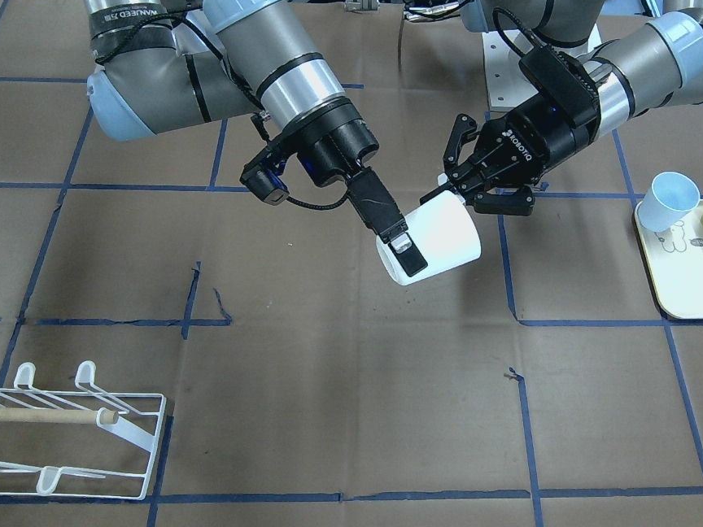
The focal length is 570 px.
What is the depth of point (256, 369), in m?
0.811
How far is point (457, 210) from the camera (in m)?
0.545
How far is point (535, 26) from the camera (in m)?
0.988
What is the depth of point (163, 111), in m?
0.604
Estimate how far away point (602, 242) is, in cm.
94.5
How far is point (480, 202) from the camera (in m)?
0.560
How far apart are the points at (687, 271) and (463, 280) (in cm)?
36.8
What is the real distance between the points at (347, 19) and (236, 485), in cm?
89.1
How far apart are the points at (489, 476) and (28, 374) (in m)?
0.572
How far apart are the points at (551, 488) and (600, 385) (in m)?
0.166
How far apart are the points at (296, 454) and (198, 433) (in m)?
0.138
